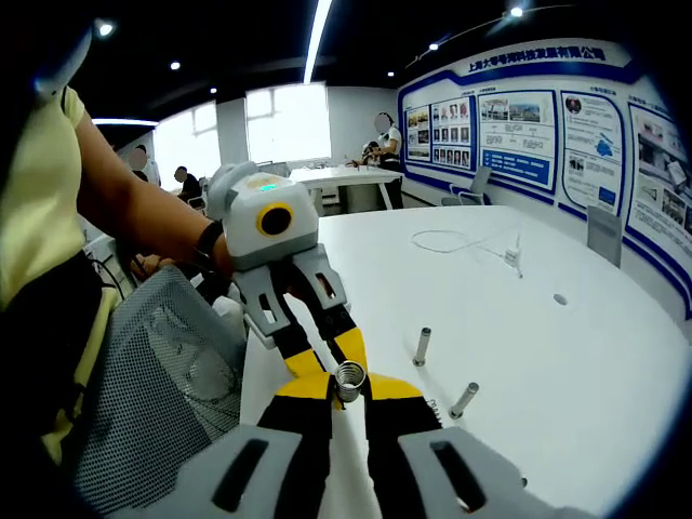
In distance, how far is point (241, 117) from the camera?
3500mm

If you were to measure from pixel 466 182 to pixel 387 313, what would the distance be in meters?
3.110

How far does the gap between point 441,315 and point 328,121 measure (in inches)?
185.43

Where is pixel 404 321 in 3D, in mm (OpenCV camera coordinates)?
(85, 82, 340)

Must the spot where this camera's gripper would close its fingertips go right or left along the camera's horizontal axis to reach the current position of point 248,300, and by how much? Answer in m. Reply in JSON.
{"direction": "left", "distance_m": 0.082}

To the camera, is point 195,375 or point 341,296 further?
point 195,375

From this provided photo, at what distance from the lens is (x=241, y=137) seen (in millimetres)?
3700

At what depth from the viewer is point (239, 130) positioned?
142.38 inches

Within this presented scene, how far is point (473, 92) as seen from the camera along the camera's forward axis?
1964 mm

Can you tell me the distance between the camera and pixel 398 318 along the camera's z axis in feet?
1.142

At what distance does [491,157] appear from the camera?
213.3cm

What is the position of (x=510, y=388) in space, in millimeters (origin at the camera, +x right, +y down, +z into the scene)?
(202, 151, 205)

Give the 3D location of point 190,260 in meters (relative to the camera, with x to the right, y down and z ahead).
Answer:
(-0.204, -0.011, 0.242)

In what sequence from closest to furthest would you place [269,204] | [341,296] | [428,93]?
[269,204], [341,296], [428,93]

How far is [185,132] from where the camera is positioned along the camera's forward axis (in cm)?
325.6

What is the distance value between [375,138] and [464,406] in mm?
4963

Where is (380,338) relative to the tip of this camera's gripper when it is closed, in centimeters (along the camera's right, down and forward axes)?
(3.9, 3.8, 18.8)

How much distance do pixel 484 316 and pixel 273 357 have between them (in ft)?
1.109

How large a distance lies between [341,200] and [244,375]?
359.6 cm

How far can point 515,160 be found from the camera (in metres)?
1.796

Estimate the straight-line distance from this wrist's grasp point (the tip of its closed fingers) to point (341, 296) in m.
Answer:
0.066

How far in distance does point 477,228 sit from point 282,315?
2.424ft

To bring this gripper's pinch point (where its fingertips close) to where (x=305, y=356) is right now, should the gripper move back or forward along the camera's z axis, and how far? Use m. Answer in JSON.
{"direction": "forward", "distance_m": 0.021}

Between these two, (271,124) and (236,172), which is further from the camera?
(271,124)

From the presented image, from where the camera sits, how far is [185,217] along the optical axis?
23.9cm

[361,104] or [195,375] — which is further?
[361,104]

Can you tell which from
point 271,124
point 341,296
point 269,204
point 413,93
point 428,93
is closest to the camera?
point 269,204
